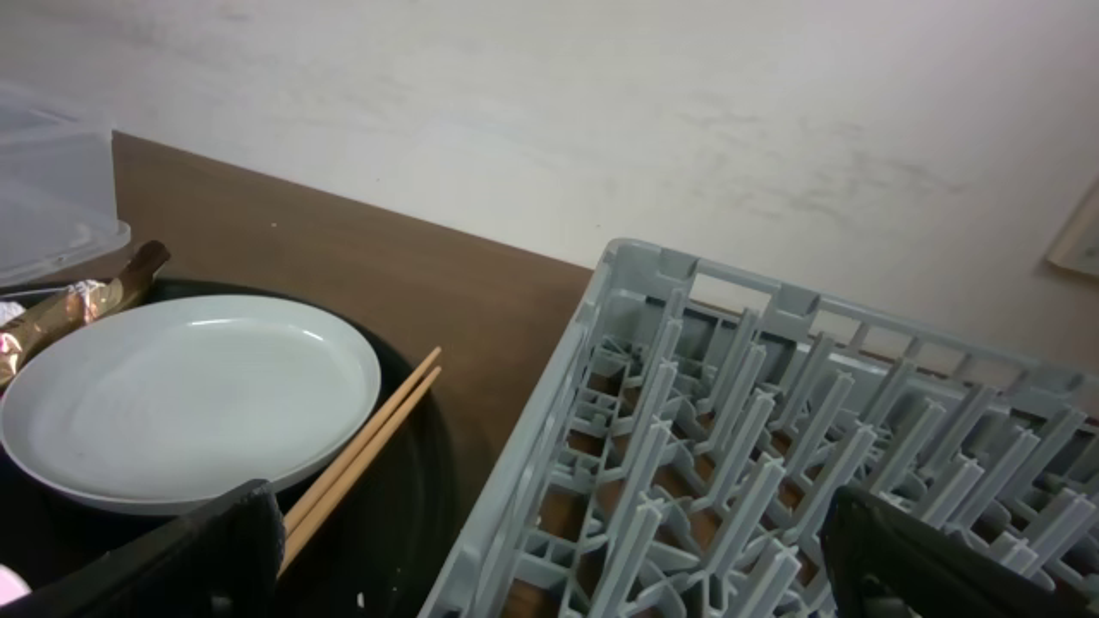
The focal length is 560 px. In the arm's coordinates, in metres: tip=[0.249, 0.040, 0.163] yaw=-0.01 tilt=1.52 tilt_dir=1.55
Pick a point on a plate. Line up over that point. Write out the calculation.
Plate: pixel (181, 387)
Where the gripper would land: below the image
Error right in the image ≈ -0.195 m
Error up in the image ≈ 0.206 m
Image right, in the arm's axes = (cos(yaw), sin(yaw)) = (cos(-0.01), sin(-0.01)) = (1.000, -0.010)
Image up, in the arm's axes = (-sin(yaw), cos(yaw)) = (0.010, 1.000)
Move = error right × image right + error up × image up = -0.195 × (1.000, -0.010) + 0.206 × (0.010, 1.000) = (-0.193, 0.208) m
New position = tip + move = (0.249, 0.040) + (-0.193, 0.208) = (0.056, 0.248) m
Length of the move = √((-0.193)² + 0.208²) = 0.284 m
Lined up already (within 0.02 m)? 0.284 ≥ 0.02, so no
